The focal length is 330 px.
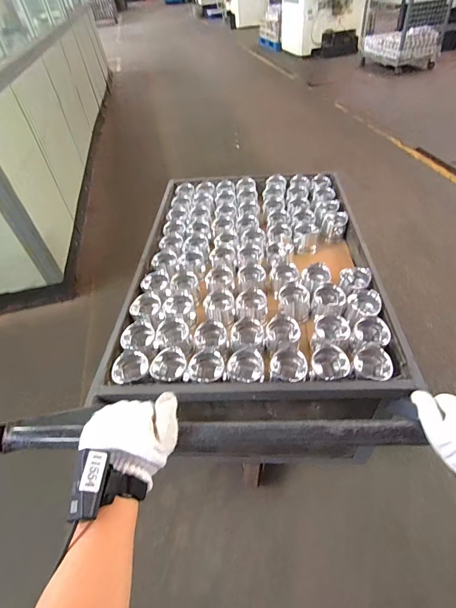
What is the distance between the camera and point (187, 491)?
127.7 cm

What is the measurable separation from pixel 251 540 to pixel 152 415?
98.6 cm

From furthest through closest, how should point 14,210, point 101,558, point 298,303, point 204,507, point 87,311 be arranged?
1. point 87,311
2. point 14,210
3. point 204,507
4. point 298,303
5. point 101,558

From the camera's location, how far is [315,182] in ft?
4.768

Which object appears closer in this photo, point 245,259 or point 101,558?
point 101,558

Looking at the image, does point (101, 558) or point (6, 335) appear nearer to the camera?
point (101, 558)

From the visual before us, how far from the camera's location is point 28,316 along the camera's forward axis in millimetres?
1859

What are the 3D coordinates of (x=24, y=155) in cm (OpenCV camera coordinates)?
(-112.3, -81.9, 190.8)

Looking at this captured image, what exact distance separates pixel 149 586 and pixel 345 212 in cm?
143.2

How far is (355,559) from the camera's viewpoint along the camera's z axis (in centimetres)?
105.2

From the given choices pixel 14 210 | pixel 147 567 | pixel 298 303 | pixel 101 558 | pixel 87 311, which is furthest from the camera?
pixel 87 311

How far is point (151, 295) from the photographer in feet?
3.237

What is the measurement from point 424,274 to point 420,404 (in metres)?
1.803

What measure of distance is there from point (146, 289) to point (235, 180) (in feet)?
2.482

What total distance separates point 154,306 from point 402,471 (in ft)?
3.431

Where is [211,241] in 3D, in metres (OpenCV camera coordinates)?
(-0.060, -0.231, 1.237)

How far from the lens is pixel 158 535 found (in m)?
1.129

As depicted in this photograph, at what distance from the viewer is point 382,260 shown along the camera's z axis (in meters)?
2.006

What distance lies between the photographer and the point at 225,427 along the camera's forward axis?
447 millimetres

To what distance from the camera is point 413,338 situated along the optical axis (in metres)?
1.625

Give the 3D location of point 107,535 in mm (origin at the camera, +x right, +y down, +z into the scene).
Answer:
(-124, 240, 345)

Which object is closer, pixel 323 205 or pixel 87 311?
pixel 323 205

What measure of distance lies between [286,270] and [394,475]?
839 millimetres
